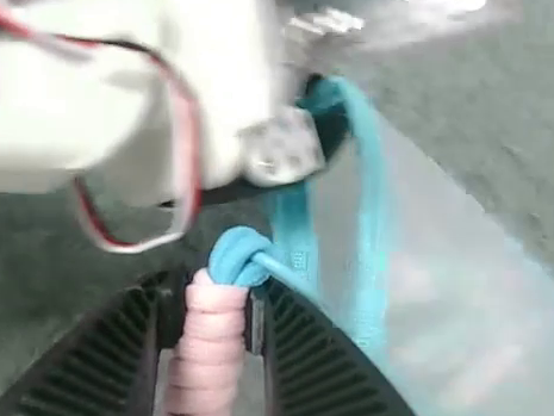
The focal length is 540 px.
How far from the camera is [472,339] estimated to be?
1.010 feet

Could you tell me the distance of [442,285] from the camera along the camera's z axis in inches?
12.05

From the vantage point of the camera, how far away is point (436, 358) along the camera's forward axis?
29.6cm

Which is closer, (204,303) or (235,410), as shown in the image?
(204,303)

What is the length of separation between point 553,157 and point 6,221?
33.2cm

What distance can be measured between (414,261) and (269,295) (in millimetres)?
192

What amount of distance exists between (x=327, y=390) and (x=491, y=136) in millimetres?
293

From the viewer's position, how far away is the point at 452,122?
0.339 metres

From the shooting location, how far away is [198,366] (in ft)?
0.414

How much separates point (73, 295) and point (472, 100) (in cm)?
26.4

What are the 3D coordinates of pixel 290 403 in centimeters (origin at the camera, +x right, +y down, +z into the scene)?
(0.2, 3.3, 9.2)

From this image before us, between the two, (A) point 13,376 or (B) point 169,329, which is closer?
(B) point 169,329

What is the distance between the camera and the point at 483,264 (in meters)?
0.322

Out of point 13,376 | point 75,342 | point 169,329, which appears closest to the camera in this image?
point 75,342

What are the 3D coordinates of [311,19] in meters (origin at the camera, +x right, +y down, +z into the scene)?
(0.021, -0.114, 0.323)

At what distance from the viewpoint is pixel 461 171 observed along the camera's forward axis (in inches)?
13.13

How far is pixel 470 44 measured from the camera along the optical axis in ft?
1.174

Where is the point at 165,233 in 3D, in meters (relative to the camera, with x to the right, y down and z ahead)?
(-0.057, 0.013, 0.271)

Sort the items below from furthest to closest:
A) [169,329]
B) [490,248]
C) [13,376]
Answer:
[490,248]
[13,376]
[169,329]

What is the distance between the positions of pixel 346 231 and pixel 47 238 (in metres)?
0.156

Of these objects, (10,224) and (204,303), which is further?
(10,224)

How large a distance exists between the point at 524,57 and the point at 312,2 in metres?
0.155

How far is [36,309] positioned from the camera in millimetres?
247
